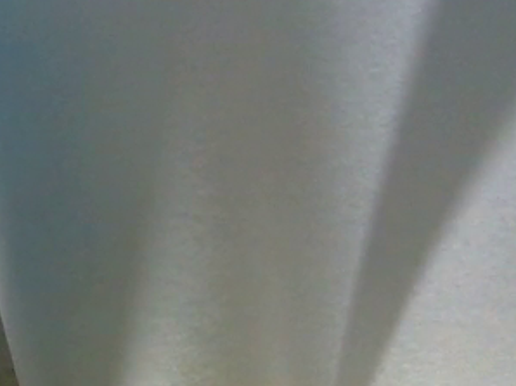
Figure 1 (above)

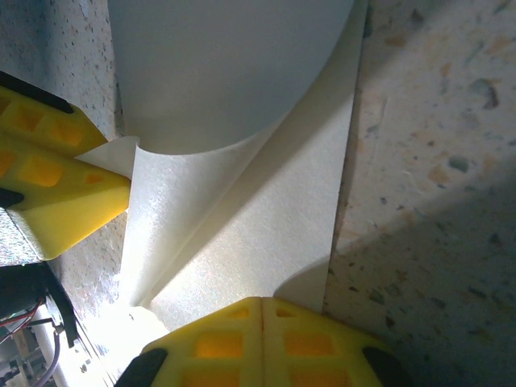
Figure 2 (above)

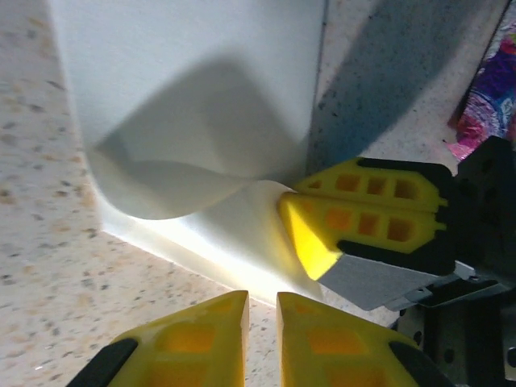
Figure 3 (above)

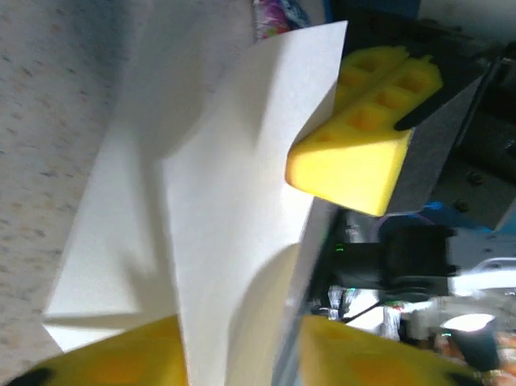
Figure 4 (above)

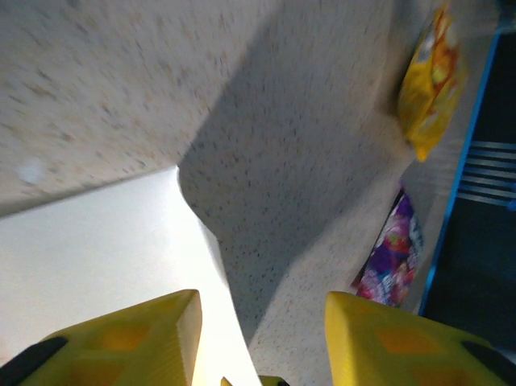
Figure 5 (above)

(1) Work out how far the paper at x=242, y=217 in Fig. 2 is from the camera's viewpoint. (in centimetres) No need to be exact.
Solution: Somewhere near 9 cm.
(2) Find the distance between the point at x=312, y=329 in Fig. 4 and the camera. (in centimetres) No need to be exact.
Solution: Around 8 cm.
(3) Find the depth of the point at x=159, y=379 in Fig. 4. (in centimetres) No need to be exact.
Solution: Somewhere near 6 cm.
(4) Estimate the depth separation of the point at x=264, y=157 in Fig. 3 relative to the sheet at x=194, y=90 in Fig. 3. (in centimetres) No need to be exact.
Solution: By about 3 cm.
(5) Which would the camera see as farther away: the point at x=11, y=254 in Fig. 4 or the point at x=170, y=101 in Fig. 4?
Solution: I'd go with the point at x=170, y=101 in Fig. 4.
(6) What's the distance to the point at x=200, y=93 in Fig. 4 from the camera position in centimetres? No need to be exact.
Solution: Estimated at 26 cm.
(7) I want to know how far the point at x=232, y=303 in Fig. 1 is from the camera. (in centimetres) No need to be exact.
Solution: The point at x=232, y=303 in Fig. 1 sits about 9 cm away.
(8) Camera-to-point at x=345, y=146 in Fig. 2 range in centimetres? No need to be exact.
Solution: 6 cm, roughly.
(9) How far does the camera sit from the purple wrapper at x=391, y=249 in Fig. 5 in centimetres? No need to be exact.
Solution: 36 cm, roughly.
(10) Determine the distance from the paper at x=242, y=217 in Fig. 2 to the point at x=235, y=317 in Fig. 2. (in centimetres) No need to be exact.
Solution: Somewhere around 3 cm.
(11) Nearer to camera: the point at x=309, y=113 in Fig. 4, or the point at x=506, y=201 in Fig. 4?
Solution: The point at x=309, y=113 in Fig. 4, it seems.
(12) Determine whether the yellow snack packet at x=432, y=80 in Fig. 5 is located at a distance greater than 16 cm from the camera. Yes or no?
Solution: Yes.
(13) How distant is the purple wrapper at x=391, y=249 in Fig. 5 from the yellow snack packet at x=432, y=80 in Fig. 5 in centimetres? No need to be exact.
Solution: roughly 19 cm
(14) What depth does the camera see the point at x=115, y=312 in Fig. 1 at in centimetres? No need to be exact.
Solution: Around 8 cm.
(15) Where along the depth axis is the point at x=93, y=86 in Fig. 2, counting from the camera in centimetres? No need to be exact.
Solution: Looks like 14 cm.
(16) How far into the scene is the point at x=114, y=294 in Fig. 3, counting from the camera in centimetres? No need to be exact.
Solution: That's 11 cm.
